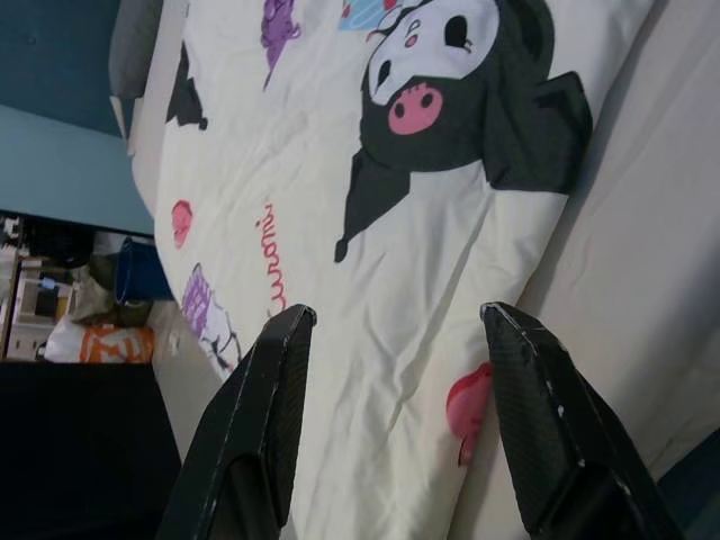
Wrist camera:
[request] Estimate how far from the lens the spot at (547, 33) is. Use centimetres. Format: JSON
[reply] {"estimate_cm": 26.5}
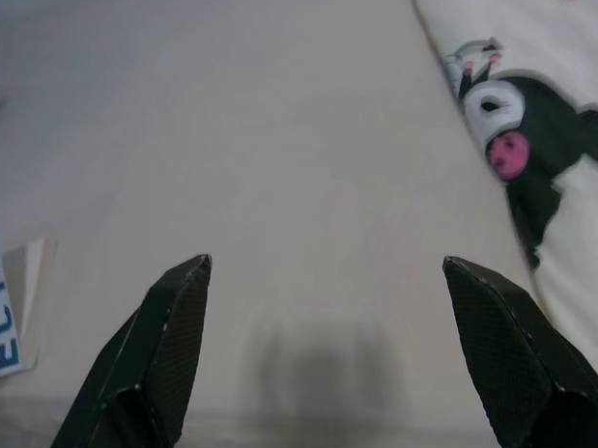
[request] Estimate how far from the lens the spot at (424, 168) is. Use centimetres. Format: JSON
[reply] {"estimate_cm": 38.9}
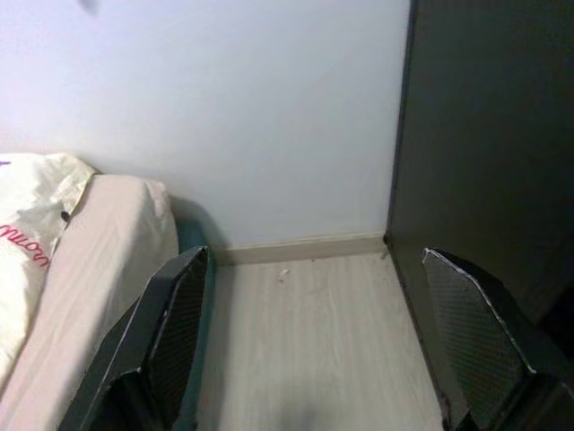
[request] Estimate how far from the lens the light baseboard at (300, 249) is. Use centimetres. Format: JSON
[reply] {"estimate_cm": 99.4}
